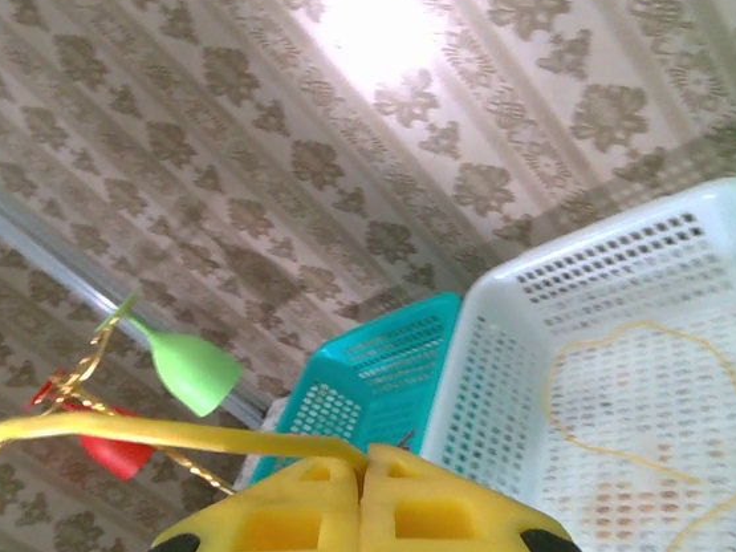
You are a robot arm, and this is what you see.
<question>Depth to the point at (147, 214), please.</question>
<answer>The depth is 74.5 cm.</answer>
<question>What is the depth value of the point at (463, 151)?</question>
<answer>Close to 54.9 cm.</answer>
<question>What's the distance from my viewpoint to the point at (354, 116)?</question>
<answer>About 55.5 cm from the camera.</answer>
<question>ok so the point at (223, 531) and the point at (712, 159), which one is further away from the camera in this shot</question>
<answer>The point at (712, 159) lies farther out.</answer>
<question>What is the distance between the camera and the point at (615, 232)?</question>
<answer>The point at (615, 232) sits about 45.8 cm away.</answer>
<question>How much distance separates the camera from the point at (643, 86)?</question>
<answer>Estimated at 46.0 cm.</answer>
<question>Distance from the point at (615, 232) to the point at (354, 116)?</question>
<answer>They're about 28.4 cm apart.</answer>
